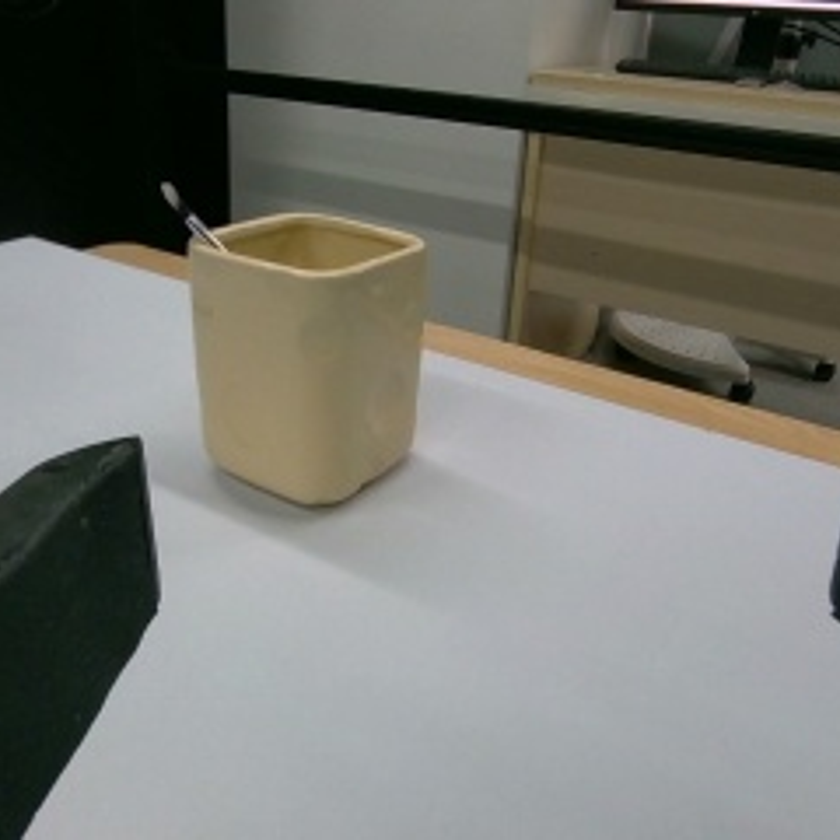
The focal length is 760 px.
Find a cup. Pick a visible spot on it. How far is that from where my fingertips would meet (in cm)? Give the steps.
Where the fingertips would meet: at (488, 477), depth ~ 11.2 cm
Cup: at (309, 355), depth ~ 29.2 cm
Forward = object depth - fingertip depth = 29.2 - 11.2 = 18.0 cm
Right of the fingertips ~ -5.4 cm
Down from the fingertips ~ -3.4 cm
Total distance = sqrt(forward**2 + right**2 + down**2) = sqrt(18.0**2 + (-5.4)**2 + (-3.4)**2) = 19.1 cm
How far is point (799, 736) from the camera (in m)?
0.24
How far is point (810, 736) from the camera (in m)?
0.24
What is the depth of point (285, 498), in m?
0.34
